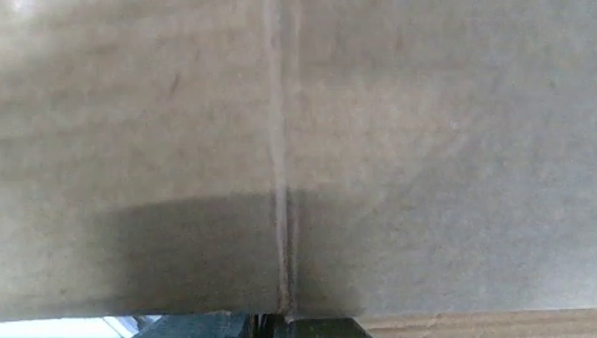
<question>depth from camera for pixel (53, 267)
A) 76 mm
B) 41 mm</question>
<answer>A</answer>
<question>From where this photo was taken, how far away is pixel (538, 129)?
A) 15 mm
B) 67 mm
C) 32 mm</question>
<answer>B</answer>
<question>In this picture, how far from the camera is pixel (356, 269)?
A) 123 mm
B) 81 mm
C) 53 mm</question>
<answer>B</answer>
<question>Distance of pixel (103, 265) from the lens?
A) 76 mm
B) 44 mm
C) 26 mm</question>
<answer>A</answer>
